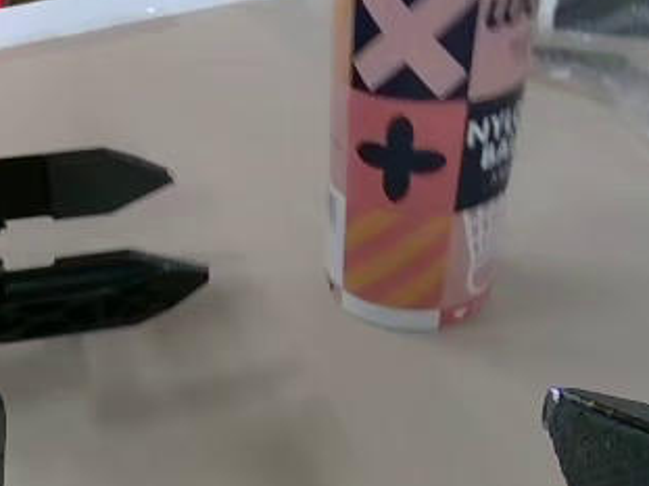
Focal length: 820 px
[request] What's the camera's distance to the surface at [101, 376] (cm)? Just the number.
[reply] 28.8
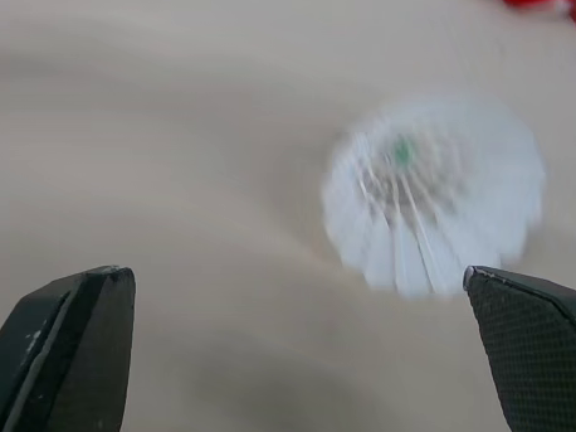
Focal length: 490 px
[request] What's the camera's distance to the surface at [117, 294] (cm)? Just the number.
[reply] 8.4
